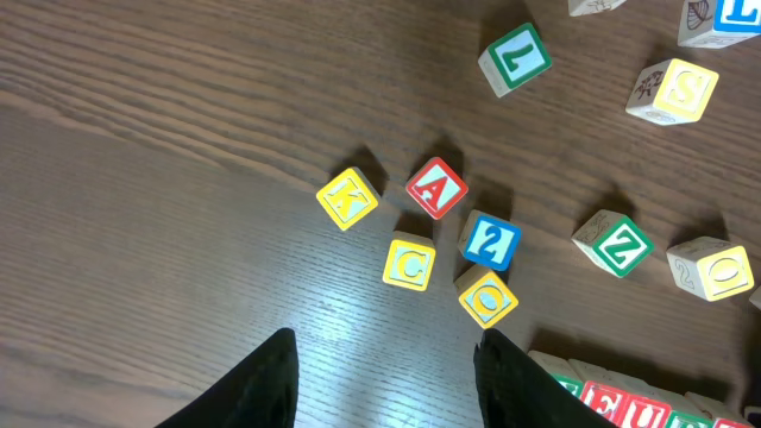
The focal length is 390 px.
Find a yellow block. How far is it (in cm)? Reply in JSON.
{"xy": [685, 90], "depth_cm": 22.9}
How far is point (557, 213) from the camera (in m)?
0.272
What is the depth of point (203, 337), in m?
0.299
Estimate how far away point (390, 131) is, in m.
0.270
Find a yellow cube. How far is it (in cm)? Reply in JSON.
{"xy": [347, 196], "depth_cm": 24.7}
